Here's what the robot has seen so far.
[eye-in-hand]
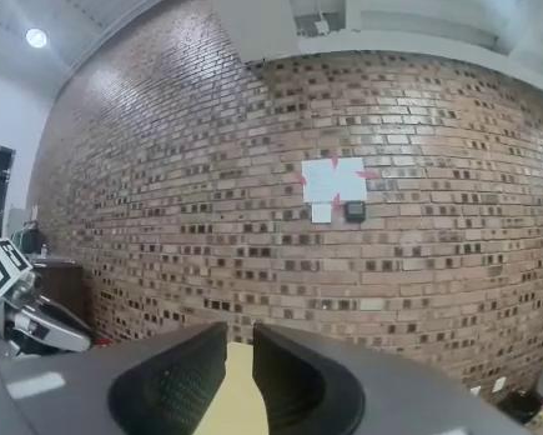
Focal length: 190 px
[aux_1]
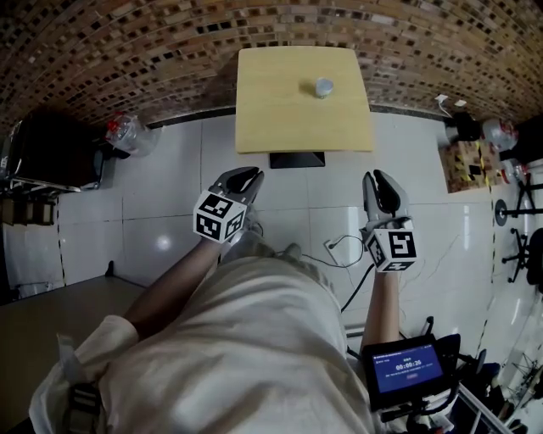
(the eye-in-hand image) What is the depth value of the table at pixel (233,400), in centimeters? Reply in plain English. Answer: The table at pixel (233,400) appears at a camera distance of 45.3 centimetres.
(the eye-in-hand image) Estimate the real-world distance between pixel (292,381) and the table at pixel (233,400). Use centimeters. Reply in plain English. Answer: The real-world distance between pixel (292,381) and the table at pixel (233,400) is approximately 66.2 centimetres.
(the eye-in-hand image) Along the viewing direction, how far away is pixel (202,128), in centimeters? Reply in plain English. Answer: The camera depth at pixel (202,128) is 112.7 centimetres.
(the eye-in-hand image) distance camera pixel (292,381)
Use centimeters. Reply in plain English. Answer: Pixel (292,381) sits 6.7 centimetres from the camera.
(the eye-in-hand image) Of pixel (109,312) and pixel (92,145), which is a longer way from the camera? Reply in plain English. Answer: Looking at pixel (109,312) and pixel (92,145), the one further back is pixel (92,145).
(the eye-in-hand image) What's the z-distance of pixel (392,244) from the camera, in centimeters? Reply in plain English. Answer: The distance between the lens and pixel (392,244) is 81.0 centimetres.
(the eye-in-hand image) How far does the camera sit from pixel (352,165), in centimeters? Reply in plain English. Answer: The camera depth at pixel (352,165) is 90.0 centimetres.
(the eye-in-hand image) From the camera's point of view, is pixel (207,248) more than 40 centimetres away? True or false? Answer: True
